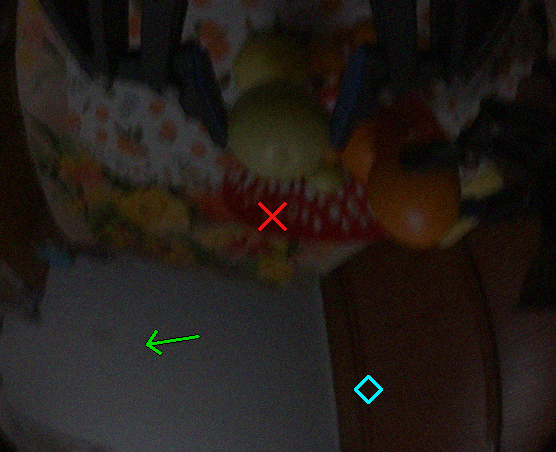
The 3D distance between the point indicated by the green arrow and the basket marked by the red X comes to 184cm.
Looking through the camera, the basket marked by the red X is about 32cm away.
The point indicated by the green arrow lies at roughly 155cm from the camera.
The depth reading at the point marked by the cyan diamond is 101cm.
